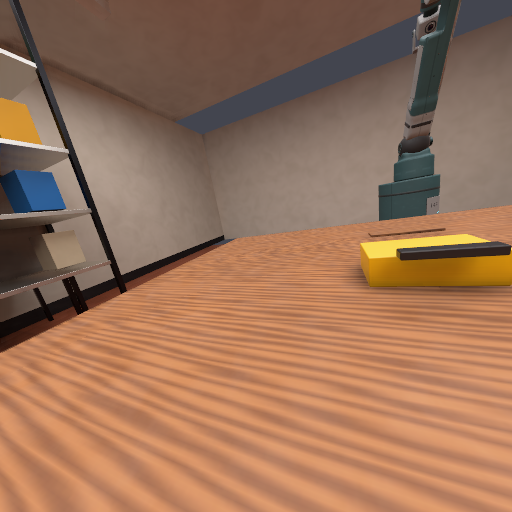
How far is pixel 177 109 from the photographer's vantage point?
4629mm

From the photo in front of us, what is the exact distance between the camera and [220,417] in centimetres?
15.4

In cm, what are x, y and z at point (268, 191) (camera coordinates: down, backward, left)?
(-202.3, -603.2, -39.2)

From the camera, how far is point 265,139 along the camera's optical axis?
5624 millimetres

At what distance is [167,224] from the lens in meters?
4.69

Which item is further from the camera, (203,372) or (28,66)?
(28,66)

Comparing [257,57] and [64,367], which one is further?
[257,57]

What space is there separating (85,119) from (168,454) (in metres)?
4.85

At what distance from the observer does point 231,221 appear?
267.13 inches

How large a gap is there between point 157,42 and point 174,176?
252.0 centimetres

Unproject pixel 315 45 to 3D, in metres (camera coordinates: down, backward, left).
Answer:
(-3.765, -3.440, -1.064)

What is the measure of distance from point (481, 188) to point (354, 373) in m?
6.74

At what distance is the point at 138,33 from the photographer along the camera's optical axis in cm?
265.3

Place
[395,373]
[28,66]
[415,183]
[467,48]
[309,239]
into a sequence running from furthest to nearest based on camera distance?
[467,48] > [28,66] > [415,183] > [309,239] > [395,373]

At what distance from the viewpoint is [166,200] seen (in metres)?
4.71

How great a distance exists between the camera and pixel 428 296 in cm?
25.8

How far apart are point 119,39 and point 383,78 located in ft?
17.09

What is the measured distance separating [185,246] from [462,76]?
7177 mm

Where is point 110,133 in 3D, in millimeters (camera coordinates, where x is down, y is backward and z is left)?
(-2295, -3603, 2726)

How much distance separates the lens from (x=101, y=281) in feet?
10.79

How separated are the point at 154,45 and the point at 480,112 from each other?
633.1cm

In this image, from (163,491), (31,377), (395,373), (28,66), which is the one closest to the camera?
(163,491)

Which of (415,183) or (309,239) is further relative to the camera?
(415,183)
